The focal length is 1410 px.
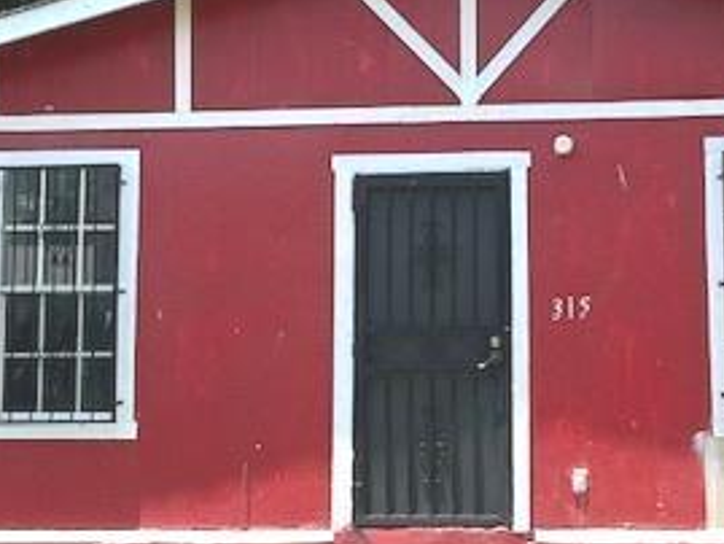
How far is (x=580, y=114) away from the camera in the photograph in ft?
25.6

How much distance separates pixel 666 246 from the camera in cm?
767

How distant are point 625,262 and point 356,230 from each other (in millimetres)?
1527

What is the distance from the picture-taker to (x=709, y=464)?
24.8 ft

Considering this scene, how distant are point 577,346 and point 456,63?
1.74 metres

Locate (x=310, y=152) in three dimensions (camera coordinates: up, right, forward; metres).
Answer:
(0.68, -0.29, 8.10)

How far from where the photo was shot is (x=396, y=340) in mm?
7980

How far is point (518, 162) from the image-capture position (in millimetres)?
7870

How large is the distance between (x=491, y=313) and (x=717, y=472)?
4.96 ft

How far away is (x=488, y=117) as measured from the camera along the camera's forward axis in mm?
7917

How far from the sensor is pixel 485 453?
7.88m

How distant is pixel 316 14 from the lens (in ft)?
26.8

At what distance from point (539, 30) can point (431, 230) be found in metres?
1.28

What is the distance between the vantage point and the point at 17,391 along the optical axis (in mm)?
8360

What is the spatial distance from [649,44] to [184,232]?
2.85 m

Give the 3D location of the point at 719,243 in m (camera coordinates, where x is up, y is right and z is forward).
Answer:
(0.15, 1.95, 7.58)

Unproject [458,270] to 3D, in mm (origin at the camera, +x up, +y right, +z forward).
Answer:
(8, 548, 7962)

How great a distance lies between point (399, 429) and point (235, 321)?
1115mm
